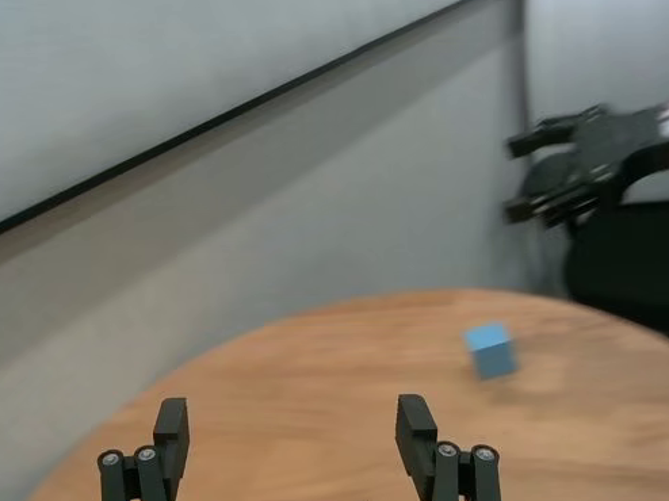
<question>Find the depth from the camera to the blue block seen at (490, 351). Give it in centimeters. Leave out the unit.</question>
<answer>41.5</answer>
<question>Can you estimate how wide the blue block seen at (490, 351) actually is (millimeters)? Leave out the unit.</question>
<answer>32</answer>
